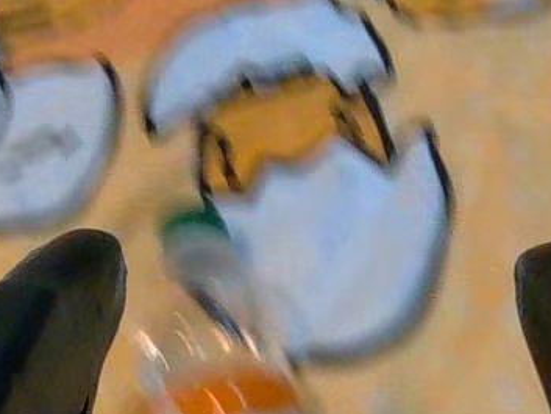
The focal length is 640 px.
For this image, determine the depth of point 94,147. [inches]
12.8

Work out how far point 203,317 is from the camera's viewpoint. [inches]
9.5

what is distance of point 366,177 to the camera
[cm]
29.1

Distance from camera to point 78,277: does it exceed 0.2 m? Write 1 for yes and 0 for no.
0

